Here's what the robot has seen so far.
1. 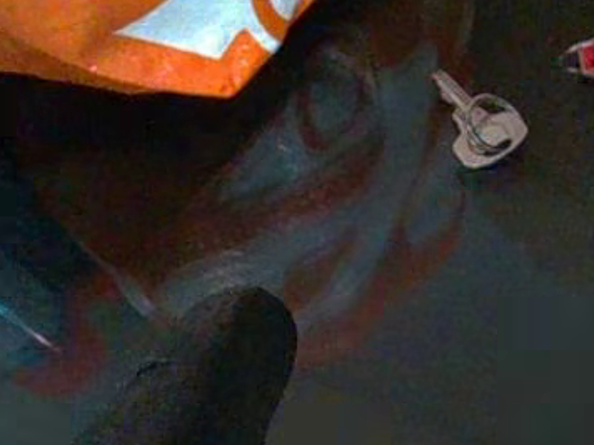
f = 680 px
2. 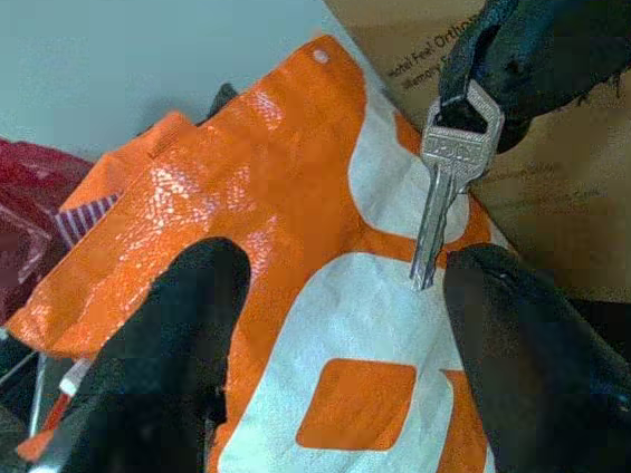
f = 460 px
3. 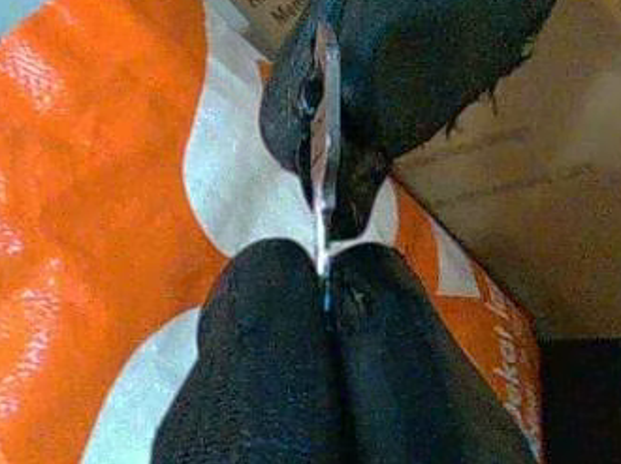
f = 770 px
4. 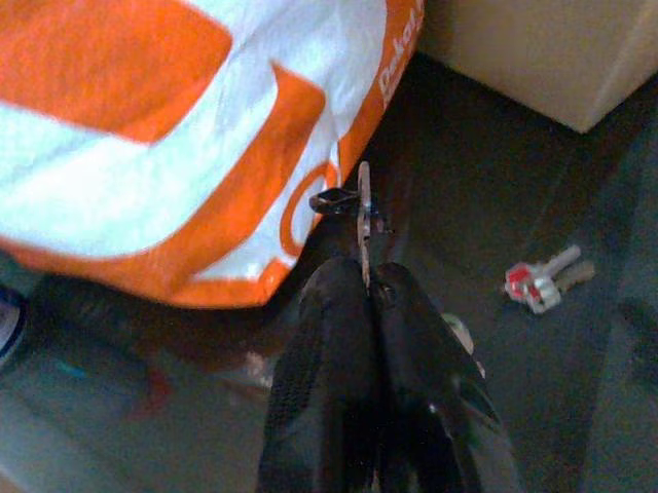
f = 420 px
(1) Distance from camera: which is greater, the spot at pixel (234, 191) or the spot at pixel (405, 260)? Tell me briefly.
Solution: The spot at pixel (405, 260) is further.
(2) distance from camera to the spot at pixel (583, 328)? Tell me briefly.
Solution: Depth: 221 millimetres.
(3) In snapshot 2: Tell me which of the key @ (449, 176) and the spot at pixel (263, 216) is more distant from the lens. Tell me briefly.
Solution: The more distant is the spot at pixel (263, 216).
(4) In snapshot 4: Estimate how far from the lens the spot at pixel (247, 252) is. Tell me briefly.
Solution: I'd estimate 203 millimetres.
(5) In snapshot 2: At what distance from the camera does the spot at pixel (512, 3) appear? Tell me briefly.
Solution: Roughly 93 millimetres.
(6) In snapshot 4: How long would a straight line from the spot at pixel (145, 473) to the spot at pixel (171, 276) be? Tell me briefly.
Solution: It's about 120 millimetres.
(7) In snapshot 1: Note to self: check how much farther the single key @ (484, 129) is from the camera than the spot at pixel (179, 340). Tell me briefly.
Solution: The single key @ (484, 129) is 161 millimetres farther back.
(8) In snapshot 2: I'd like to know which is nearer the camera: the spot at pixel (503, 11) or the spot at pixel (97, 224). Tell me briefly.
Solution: The spot at pixel (503, 11), it seems.
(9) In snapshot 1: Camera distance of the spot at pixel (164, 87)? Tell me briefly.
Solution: Looks like 260 millimetres.
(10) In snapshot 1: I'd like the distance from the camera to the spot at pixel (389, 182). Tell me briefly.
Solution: About 247 millimetres from the camera.
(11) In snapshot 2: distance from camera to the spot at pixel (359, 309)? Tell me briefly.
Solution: Roughly 272 millimetres.
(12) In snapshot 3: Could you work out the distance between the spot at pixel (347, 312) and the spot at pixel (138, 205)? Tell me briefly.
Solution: Roughly 205 millimetres in a straight line.
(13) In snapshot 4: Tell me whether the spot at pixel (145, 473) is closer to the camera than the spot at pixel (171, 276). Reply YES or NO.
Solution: NO.
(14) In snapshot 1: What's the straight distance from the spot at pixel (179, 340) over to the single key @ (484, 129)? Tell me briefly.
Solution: My estimate is 187 millimetres.
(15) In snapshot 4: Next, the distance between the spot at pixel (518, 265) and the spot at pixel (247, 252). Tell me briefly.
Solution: 155 millimetres or so.
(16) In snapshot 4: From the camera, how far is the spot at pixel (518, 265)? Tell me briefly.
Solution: Somewhere near 243 millimetres.
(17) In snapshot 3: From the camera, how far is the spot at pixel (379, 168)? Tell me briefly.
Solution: Maybe 109 millimetres.
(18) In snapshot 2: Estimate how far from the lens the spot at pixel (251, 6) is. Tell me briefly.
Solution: It's roughly 588 millimetres from the lens.
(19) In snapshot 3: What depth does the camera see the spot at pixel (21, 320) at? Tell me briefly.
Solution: It's about 239 millimetres away.
